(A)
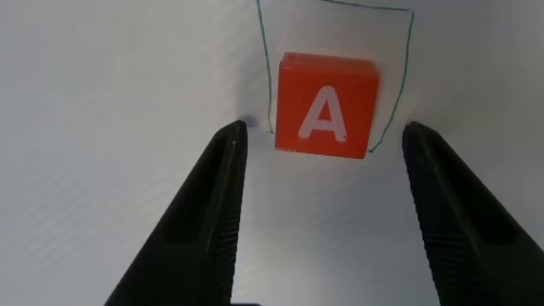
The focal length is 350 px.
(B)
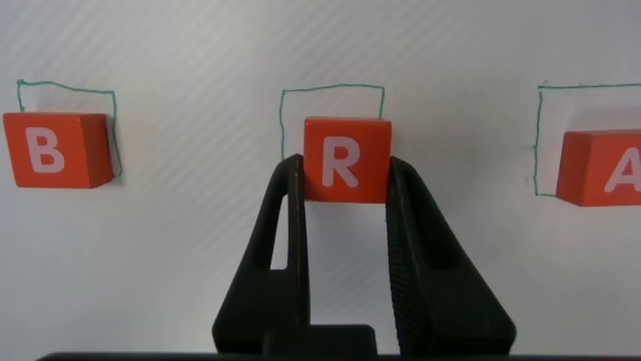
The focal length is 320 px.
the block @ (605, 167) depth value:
4.9 inches
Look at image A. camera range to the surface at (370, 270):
6.0 inches
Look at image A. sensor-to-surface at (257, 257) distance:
6.2 inches
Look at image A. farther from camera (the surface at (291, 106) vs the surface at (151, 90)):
the surface at (151, 90)
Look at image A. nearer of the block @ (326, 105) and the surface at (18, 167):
the block @ (326, 105)
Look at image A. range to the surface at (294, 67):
4.0 inches
